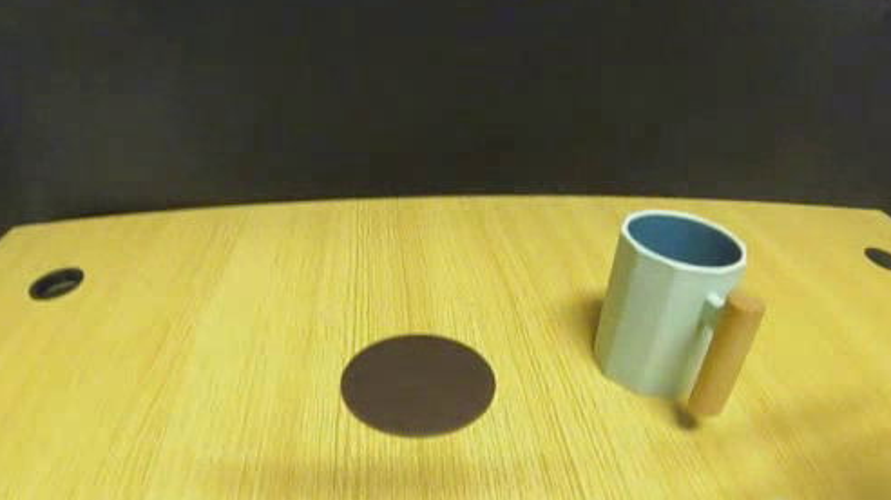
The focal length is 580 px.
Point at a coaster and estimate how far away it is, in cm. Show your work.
Position in the image: (417, 384)
Opposite edges: (339, 385), (495, 385)
Apparent span = 495 - 339 = 156 px
Physical span ≈ 8.9 cm
Depth = focal length * physical span / apparent span = 580 * 8.9 / 156 = 33.1 cm
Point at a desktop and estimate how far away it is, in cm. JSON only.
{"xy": [138, 459], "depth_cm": 28.0}
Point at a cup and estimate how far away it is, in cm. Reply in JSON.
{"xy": [669, 301], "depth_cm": 27.1}
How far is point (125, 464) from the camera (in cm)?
27.7
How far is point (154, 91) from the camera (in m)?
0.471
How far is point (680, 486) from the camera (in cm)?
25.6
